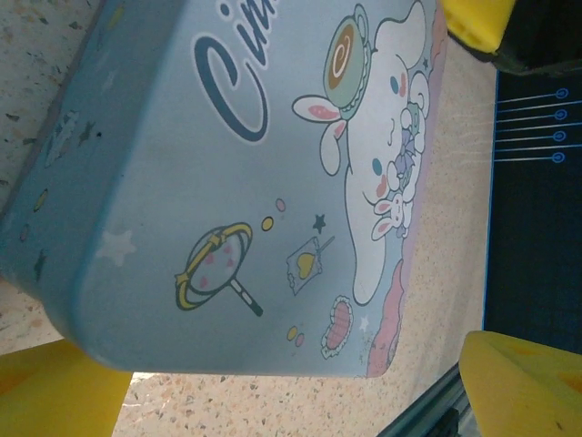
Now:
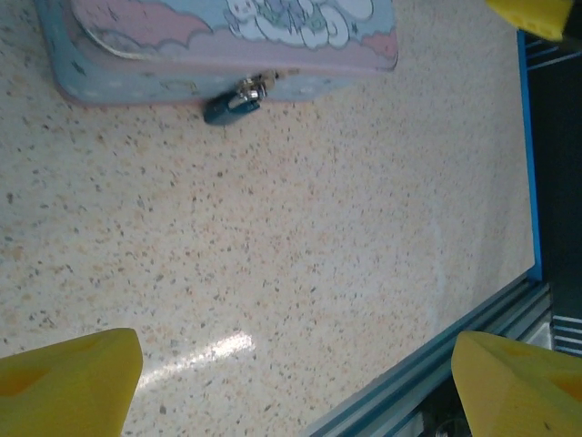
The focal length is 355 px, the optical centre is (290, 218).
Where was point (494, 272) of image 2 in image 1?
[455, 344]
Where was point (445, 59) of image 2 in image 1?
[449, 136]
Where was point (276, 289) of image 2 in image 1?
hidden
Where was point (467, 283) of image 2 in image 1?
[437, 353]
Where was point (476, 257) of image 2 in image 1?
[446, 327]
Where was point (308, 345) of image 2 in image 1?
[312, 410]
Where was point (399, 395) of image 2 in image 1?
out of view
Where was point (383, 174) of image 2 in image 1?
hidden
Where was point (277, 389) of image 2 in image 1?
out of view
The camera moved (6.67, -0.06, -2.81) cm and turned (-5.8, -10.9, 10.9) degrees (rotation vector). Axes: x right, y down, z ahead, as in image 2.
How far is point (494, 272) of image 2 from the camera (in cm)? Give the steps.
In image 1: (455, 344)
Lens distortion: small
Corrected for the turn = (455, 344) rotated by (5.8, 10.9, -10.9) degrees = (560, 275)
Shift in x = 560 - 494 = 66 px
Pixels from centre = 560 - 290 = 270 px
Depth = (focal length × move right - pixels from centre × move ahead) / shift = (355 × 6.67 - 270 × (-2.81)) / 66 = (2367.85 - (-758.7)) / 66 = 3126.55 / 66 = 47.4 cm
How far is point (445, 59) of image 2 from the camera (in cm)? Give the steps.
In image 1: (449, 136)
Lens distortion: small
Corrected for the turn = (449, 136) rotated by (5.8, 10.9, -10.9) degrees = (520, 45)
Shift in x = 520 - 445 = 75 px
Pixels from centre = 520 - 290 = 230 px
Depth = (focal length × move right - pixels from centre × move ahead) / shift = (355 × 6.67 - 230 × (-2.81)) / 75 = (2367.85 - (-646.3)) / 75 = 3014.15 / 75 = 40.2 cm
